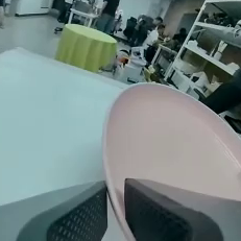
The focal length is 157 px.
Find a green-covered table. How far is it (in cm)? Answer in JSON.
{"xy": [86, 46], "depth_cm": 147.4}
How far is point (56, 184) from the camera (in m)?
0.201
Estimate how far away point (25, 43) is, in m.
2.648
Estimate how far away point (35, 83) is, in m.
0.376
